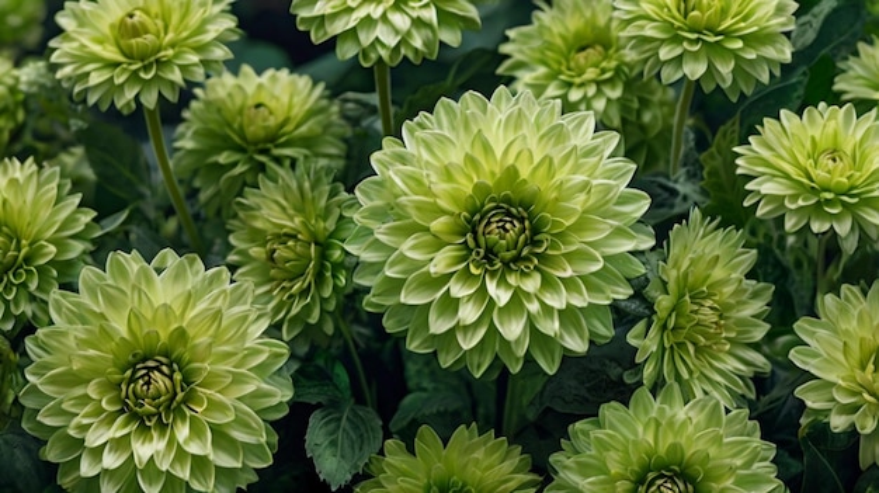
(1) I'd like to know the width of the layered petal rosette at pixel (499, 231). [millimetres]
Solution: 122 mm.
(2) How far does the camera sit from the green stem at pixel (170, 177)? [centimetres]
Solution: 85.0 cm.
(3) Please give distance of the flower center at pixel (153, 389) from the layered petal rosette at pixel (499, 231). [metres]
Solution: 0.156 m.
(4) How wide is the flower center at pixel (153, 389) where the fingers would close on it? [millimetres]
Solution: 25 mm.
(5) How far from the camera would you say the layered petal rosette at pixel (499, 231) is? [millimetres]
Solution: 726 mm.
